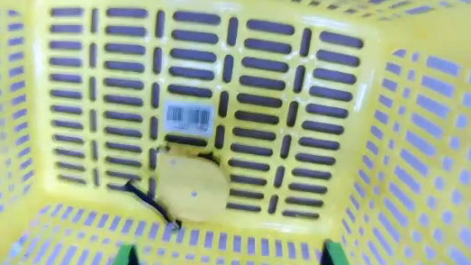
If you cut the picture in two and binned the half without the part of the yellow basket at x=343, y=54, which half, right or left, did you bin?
Left.
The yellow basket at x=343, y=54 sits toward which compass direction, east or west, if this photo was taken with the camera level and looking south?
West.
